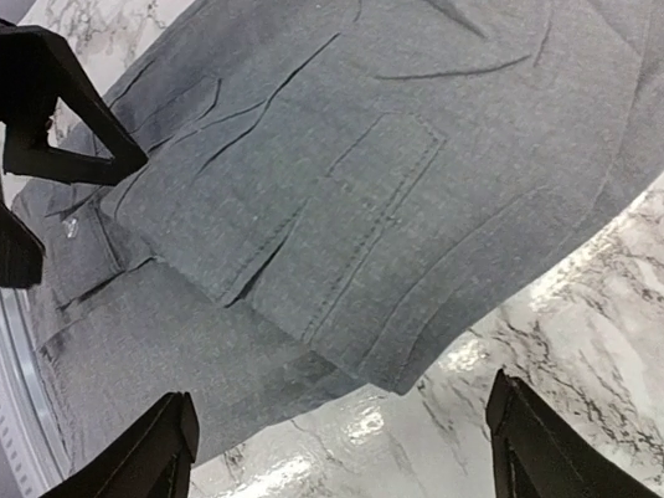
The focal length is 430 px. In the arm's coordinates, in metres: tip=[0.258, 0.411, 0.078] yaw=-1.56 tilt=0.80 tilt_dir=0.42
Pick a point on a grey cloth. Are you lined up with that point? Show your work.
Grey cloth: pixel (525, 113)
Where the gripper would land, going straight down: (398, 376)
Offset right in the picture ≈ 0.055 m
Offset up in the picture ≈ 0.085 m
Picture right, in the arm's axes = (cos(yaw), sin(yaw)) = (cos(-1.56), sin(-1.56)) = (0.011, -1.000)
Picture up, in the arm's axes = (-sin(yaw), cos(yaw)) = (1.000, 0.011)
Move = offset right × picture right + offset up × picture up = 0.055 × (0.011, -1.000) + 0.085 × (1.000, 0.011) = (0.086, -0.054) m
Goal = tip + move = (0.258, 0.411) + (0.086, -0.054) = (0.344, 0.357) m
Length of the move = √(0.086² + (-0.054)²) = 0.102 m
Lined up (within 0.02 m)? 0.102 ≥ 0.02, so no
